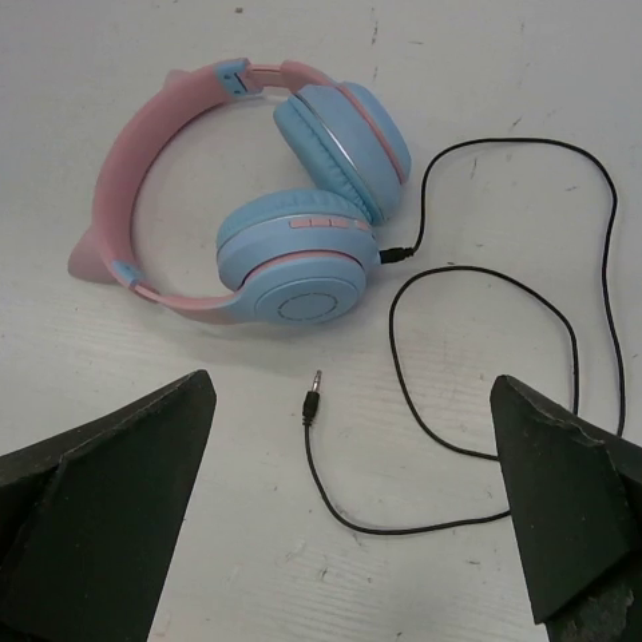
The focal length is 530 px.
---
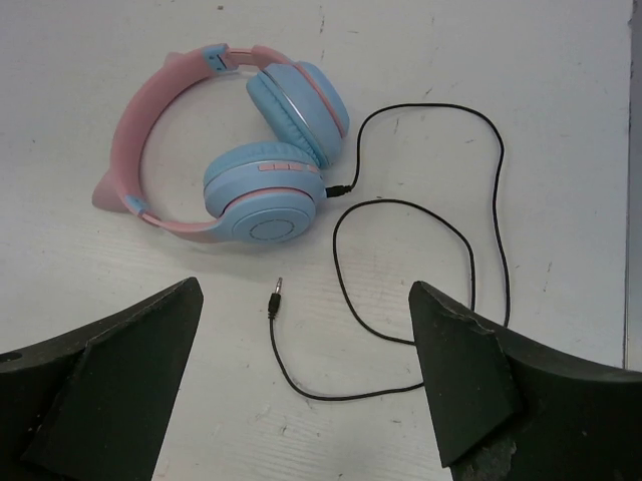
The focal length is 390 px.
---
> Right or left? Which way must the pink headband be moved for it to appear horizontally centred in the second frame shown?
right
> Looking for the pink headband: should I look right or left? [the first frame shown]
left
